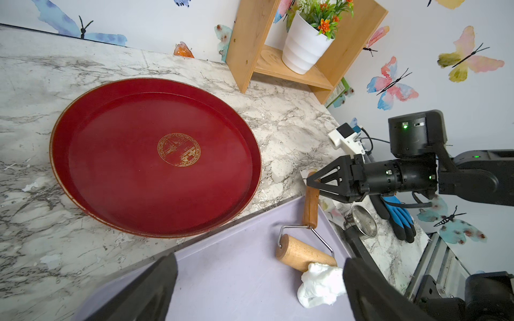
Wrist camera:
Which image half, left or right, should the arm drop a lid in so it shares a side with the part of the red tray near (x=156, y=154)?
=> left
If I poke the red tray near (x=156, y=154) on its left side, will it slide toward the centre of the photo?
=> yes
